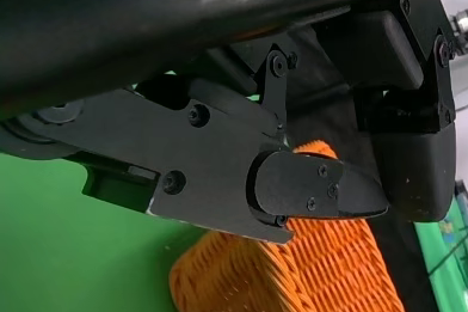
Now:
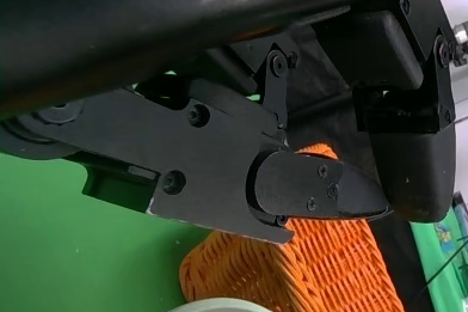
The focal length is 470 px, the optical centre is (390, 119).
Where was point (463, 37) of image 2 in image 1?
[466, 25]
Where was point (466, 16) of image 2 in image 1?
out of view
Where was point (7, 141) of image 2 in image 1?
on the gripper
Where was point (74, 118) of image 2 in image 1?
on the gripper
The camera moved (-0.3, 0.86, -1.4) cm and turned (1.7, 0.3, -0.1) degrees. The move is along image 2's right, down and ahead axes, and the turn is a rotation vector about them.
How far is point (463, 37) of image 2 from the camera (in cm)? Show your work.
In image 1: (466, 25)
Lens distortion: small
With the camera's turn undone = (466, 25) rotated by (-1.7, -0.3, 0.1) degrees = (463, 40)
Parallax in y = 40 − 37 = 3 px, too small to triangulate
Estimated depth ≈ 150.7 cm
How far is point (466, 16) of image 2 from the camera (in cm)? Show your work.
In image 1: out of view, so can't triangulate
Estimated depth ≈ 201.1 cm
